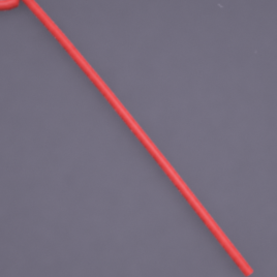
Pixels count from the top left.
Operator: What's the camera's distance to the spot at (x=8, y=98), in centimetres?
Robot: Close to 18.0 cm.
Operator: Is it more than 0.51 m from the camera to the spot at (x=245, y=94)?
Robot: No.
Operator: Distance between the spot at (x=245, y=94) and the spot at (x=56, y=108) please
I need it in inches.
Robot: Best guess: 4.0 in.
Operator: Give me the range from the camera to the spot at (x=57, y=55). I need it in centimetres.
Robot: Its depth is about 19.3 cm.
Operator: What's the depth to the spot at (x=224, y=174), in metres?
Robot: 0.184 m from the camera.
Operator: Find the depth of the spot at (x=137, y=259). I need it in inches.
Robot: Roughly 6.3 in from the viewpoint.
